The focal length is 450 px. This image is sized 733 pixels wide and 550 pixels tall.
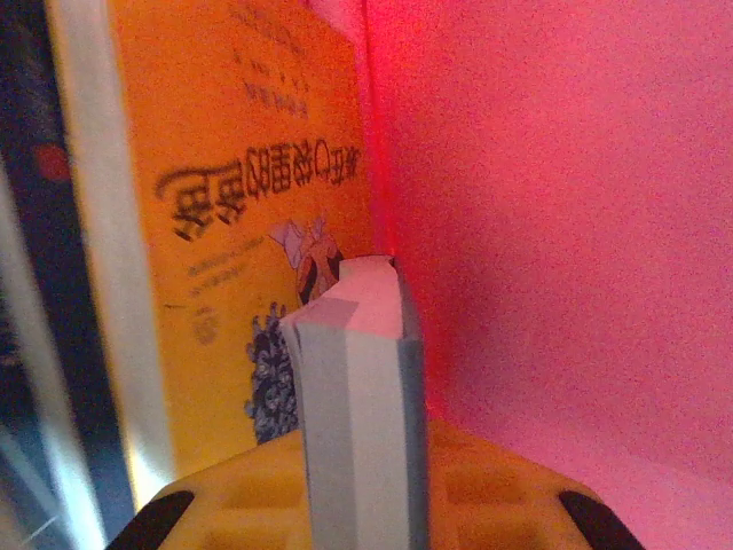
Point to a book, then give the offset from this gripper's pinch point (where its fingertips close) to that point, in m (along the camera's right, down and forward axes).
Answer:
(349, 345), offset (-0.003, -0.027, -0.045)

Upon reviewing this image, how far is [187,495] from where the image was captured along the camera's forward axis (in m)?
0.063

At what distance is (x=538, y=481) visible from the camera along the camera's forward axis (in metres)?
0.066

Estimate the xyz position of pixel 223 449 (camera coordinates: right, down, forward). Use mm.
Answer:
(-38, 46, 122)

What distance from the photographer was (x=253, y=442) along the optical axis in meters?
0.133

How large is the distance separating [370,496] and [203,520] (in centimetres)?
2.4

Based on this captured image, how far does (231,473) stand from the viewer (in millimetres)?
69

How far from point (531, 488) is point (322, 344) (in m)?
0.040

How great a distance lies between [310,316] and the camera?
5.3cm

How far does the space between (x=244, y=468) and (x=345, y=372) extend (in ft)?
0.111

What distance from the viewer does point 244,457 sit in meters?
0.073

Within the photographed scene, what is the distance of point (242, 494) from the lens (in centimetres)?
6.9

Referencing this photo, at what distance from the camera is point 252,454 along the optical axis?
0.245 ft

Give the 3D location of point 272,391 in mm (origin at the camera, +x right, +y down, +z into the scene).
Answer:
(-29, 35, 140)

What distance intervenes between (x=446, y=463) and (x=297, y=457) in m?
0.024
